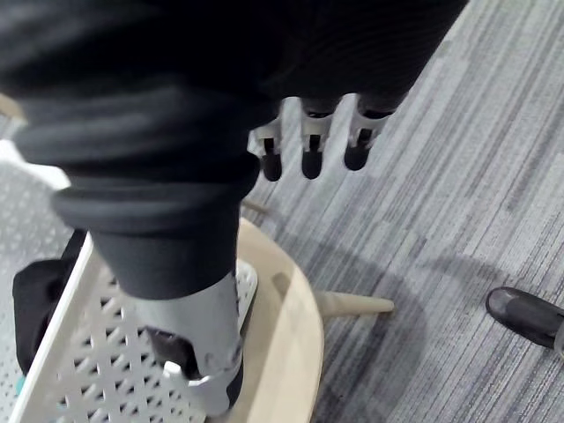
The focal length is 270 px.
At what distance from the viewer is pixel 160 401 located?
157 mm

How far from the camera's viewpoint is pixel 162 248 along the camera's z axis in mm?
54

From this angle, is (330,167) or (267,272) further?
(330,167)

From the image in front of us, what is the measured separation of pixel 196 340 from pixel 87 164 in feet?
0.15

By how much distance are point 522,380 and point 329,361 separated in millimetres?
321

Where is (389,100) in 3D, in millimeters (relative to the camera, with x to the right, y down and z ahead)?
(41, -43, 96)

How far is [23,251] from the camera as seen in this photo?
27.4 cm

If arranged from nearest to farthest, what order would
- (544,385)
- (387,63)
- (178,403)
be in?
(387,63) → (178,403) → (544,385)

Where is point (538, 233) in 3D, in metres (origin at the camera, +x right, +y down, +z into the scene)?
(0.463, 0.023, 0.463)

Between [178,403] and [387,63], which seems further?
[178,403]

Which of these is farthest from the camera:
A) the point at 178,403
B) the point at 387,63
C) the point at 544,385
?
the point at 544,385

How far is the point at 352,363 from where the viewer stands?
53.7 cm

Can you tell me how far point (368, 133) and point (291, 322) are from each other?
13.5cm

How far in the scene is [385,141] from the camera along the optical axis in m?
0.63

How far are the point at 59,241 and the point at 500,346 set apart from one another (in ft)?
2.19

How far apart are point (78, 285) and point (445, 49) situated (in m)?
0.83

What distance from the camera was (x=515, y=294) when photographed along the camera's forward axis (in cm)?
44.7

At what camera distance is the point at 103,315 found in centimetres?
11.8

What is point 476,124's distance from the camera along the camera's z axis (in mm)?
555

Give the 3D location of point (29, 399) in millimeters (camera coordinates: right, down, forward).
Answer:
(-95, 68, 98)

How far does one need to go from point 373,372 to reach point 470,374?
161 mm

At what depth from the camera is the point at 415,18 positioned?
54 mm

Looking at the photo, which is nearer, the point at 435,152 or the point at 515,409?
the point at 515,409
